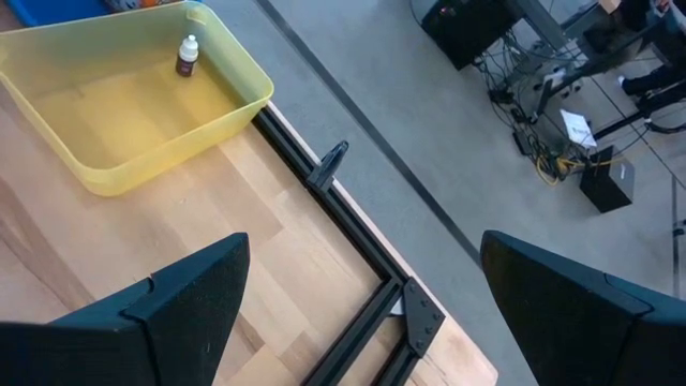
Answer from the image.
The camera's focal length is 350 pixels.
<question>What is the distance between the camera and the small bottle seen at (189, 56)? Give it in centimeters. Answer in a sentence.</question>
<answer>Measured from the camera, the small bottle seen at (189, 56) is 35.1 cm away.</answer>
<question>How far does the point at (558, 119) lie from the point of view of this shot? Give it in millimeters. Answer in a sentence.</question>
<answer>The z-distance from the camera to the point at (558, 119) is 2861 mm.</answer>
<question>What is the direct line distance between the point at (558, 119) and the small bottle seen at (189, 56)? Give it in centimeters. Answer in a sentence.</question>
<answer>Taking depth into account, the point at (558, 119) and the small bottle seen at (189, 56) are 322.1 cm apart.</answer>
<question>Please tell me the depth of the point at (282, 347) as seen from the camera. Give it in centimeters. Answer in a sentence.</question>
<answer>Seen from the camera, the point at (282, 347) lies at a depth of 30.7 cm.</answer>
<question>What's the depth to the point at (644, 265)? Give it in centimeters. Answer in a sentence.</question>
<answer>The camera sees the point at (644, 265) at a depth of 247.4 cm.</answer>
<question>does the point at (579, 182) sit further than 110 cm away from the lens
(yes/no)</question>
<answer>yes</answer>
